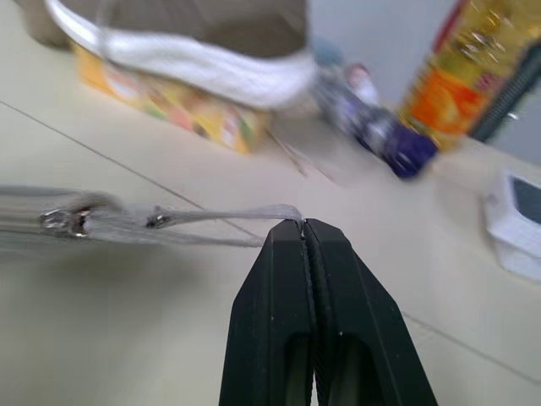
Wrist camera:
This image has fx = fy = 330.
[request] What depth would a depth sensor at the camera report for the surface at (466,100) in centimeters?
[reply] Approx. 40.5 centimeters
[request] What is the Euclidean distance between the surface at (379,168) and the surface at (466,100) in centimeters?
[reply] Approx. 14.1 centimeters
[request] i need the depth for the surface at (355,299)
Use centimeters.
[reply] Approx. 6.5 centimeters
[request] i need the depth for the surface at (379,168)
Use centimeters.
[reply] Approx. 39.4 centimeters
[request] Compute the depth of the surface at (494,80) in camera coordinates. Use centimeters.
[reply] Approx. 39.6 centimeters
